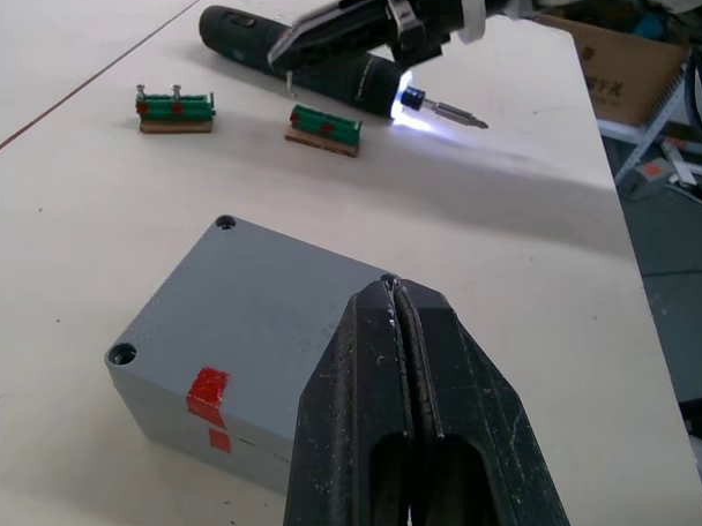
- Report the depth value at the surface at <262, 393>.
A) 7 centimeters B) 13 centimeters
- B
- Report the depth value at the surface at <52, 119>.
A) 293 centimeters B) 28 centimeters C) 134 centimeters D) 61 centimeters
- B
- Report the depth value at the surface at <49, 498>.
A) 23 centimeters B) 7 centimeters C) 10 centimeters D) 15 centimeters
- D
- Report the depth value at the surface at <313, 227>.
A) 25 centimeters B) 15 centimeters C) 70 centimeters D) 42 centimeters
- A
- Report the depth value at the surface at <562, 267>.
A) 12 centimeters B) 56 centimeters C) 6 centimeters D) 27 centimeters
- D
